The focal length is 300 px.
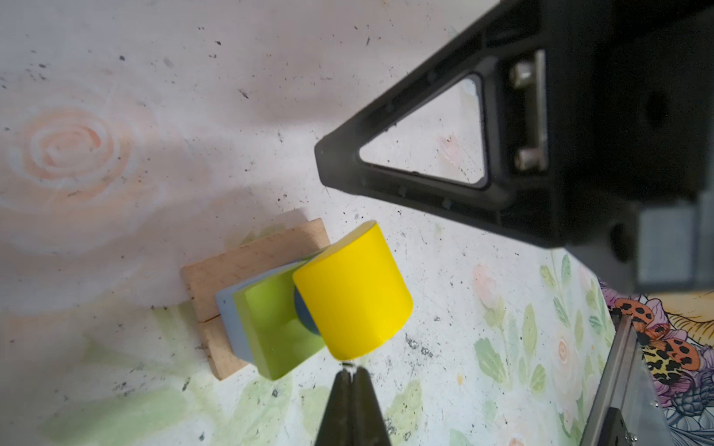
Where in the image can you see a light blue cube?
(225,305)

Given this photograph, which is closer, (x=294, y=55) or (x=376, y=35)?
(x=294, y=55)

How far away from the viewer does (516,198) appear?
8.5 cm

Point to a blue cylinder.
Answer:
(300, 315)

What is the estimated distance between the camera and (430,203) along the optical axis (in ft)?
0.324

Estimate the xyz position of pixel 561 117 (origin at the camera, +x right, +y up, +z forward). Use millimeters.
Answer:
(51, 24, 74)

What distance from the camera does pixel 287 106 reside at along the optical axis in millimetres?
194

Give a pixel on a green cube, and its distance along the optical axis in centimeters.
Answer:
(270, 326), 10.1 centimeters

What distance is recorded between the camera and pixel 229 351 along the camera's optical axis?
133 mm

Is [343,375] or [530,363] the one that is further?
[530,363]

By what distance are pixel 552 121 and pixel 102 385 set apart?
17.6 centimetres

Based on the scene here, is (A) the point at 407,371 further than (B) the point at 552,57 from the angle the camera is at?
Yes

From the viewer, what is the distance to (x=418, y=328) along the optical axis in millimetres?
226

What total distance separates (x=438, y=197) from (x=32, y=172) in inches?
6.16

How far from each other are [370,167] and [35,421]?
0.146 meters

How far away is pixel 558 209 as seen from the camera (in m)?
0.080

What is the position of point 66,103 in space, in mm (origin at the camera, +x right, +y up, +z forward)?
(-126, 48, 127)

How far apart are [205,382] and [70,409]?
0.151ft

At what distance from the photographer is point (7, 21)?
0.393ft

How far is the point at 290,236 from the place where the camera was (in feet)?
0.531
